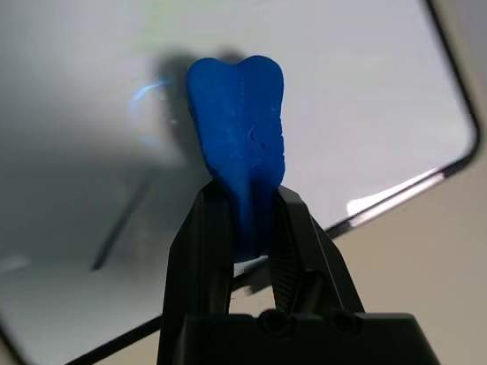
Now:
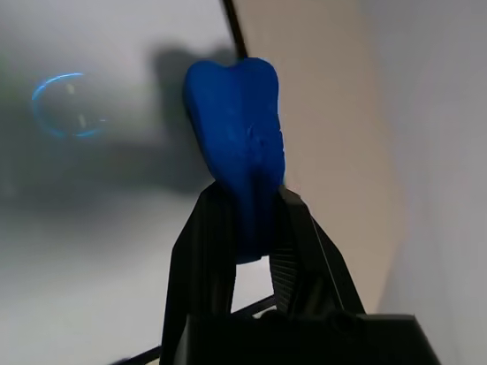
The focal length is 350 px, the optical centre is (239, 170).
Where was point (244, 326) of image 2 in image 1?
on the gripper
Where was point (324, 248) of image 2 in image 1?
on the gripper
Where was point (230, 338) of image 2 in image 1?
on the gripper
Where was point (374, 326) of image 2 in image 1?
on the gripper
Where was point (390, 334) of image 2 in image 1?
on the gripper
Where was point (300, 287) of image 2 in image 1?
on the gripper
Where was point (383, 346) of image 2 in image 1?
on the gripper
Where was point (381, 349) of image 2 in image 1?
on the gripper
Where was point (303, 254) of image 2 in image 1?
on the gripper
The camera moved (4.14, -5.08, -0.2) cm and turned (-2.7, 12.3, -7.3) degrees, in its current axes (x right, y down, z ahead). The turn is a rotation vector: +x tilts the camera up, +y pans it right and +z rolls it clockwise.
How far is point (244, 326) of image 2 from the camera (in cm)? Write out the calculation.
In image 1: it moves with the camera, so can't triangulate
Depth by eye ≈ 6.5 cm
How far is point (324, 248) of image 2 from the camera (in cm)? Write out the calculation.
In image 1: it moves with the camera, so can't triangulate
Depth by eye ≈ 10.3 cm
